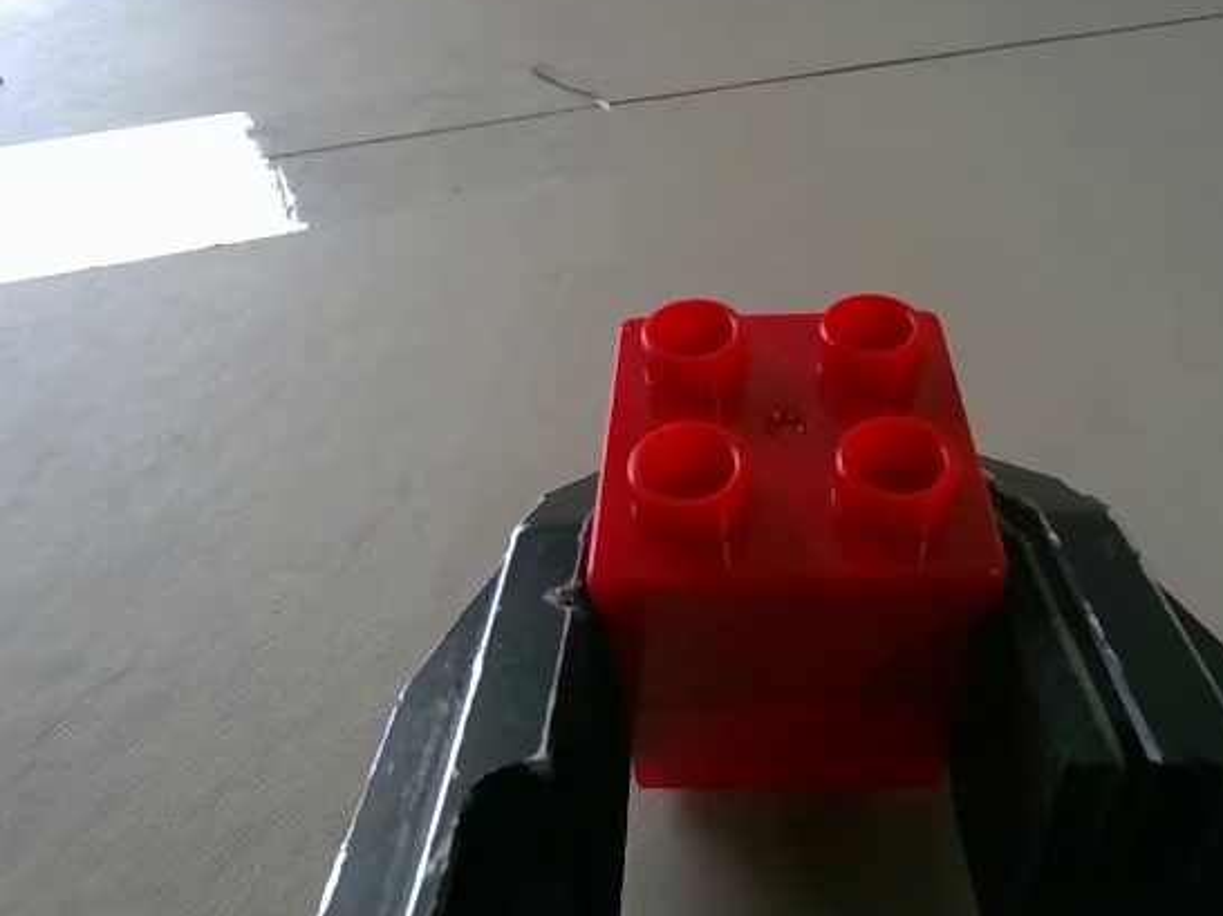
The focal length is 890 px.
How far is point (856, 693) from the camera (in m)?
0.074
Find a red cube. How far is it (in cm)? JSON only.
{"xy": [798, 561], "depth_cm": 6.5}
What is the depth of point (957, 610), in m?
0.066
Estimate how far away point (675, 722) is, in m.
0.078
